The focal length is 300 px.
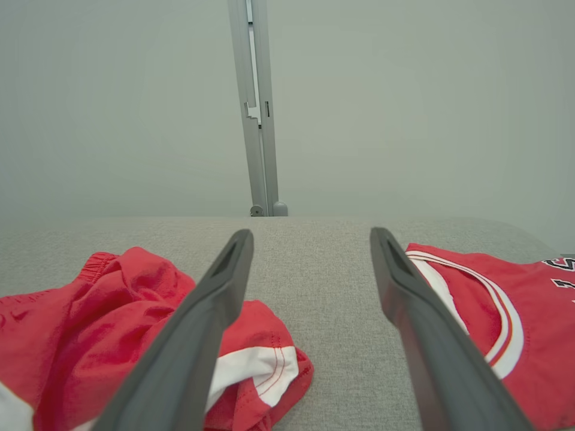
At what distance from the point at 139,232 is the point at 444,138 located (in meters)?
0.690

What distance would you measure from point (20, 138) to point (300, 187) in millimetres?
745

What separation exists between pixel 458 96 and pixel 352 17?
0.984 ft

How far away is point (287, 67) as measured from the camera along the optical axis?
668 mm

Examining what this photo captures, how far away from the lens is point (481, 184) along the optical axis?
0.747 meters

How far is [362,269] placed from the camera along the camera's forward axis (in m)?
0.335

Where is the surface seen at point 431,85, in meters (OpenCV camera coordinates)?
(0.329, -0.298, 0.655)

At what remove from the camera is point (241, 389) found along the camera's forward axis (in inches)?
7.08

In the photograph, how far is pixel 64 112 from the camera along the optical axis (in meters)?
0.736

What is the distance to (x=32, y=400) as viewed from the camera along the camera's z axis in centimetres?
15.4

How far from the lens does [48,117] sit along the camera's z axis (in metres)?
0.743

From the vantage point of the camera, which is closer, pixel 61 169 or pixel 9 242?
pixel 9 242

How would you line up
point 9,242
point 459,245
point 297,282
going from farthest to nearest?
point 9,242 → point 459,245 → point 297,282

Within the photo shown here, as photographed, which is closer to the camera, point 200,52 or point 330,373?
point 330,373

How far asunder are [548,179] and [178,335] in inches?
38.27

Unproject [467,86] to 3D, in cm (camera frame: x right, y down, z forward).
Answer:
(41.2, -29.6, 65.0)

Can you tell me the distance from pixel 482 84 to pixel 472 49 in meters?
0.080

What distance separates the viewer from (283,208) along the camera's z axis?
2.700 feet

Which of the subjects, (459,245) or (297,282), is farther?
(459,245)

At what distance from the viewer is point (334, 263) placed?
34.7cm

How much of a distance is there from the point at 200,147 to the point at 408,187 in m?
0.549

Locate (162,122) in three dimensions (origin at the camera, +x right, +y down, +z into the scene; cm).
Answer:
(-30.6, -22.8, 73.3)

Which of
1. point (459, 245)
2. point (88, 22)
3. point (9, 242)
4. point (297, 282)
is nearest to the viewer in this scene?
point (297, 282)
